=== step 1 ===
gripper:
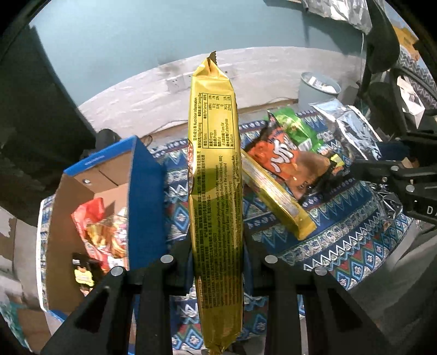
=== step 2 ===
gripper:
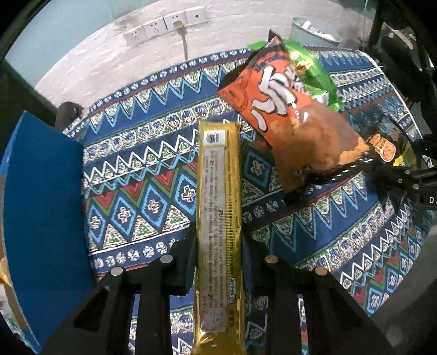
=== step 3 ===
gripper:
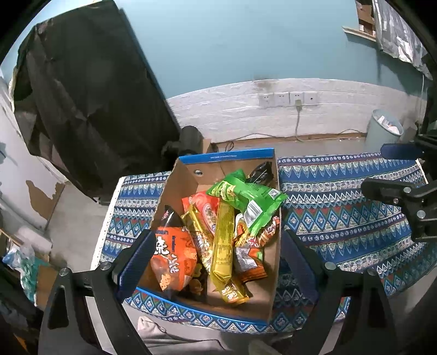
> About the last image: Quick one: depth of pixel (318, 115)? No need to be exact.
80 centimeters
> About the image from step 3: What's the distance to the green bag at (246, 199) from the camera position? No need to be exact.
24 centimeters
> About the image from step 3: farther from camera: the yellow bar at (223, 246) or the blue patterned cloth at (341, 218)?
The blue patterned cloth
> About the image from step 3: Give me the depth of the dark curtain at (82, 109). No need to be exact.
37 centimeters
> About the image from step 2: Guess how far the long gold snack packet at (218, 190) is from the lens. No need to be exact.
12 centimeters
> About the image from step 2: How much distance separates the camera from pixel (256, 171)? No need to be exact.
17 centimeters
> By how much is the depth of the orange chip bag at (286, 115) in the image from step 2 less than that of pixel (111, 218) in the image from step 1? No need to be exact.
8 centimeters
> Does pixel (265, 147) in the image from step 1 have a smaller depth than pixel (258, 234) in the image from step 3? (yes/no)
No
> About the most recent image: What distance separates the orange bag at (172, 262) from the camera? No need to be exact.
26 centimeters
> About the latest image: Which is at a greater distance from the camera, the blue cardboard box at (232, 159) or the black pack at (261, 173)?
The blue cardboard box
